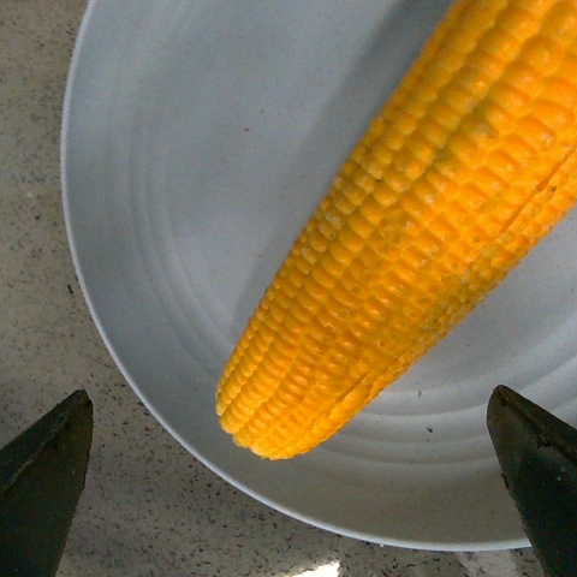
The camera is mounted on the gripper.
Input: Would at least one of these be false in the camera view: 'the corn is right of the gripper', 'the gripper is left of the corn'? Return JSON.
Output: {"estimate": "no"}
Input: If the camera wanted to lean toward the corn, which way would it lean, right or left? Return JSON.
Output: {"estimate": "right"}
